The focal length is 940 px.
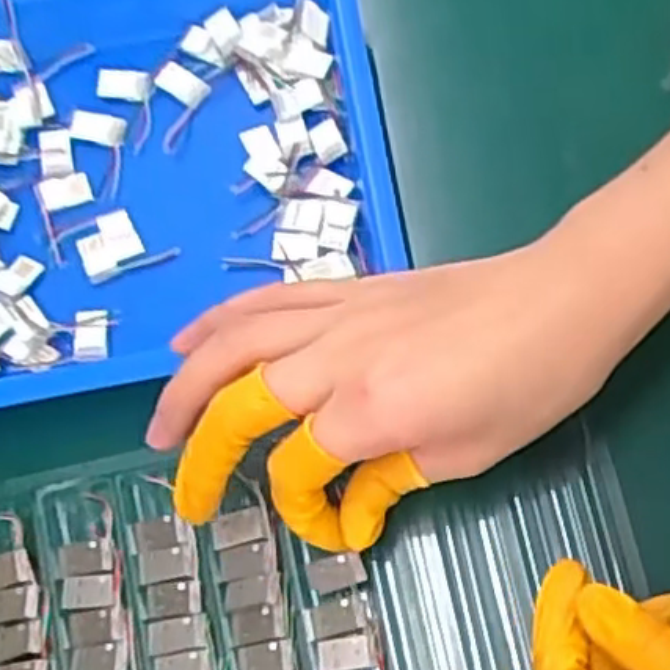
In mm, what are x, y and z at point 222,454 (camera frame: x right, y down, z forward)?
(-35, 39, 307)

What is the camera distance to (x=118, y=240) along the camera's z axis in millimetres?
400

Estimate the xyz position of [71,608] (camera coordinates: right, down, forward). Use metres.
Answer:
(-0.092, 0.098, 0.342)

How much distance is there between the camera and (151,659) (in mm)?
330

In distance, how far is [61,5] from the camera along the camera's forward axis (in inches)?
16.92

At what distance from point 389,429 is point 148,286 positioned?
0.478ft

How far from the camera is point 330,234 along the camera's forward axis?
1.248ft

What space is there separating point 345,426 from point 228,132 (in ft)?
0.56

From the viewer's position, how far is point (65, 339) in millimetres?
389

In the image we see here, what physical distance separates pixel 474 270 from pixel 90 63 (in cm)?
20.6

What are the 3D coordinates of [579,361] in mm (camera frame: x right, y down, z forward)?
(77, 8, 292)

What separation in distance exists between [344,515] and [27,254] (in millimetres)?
172

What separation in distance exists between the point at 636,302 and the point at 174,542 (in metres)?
0.18

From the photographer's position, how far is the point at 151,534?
349 mm

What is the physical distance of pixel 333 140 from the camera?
0.40m

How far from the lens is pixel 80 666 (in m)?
0.33

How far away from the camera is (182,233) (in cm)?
39.9
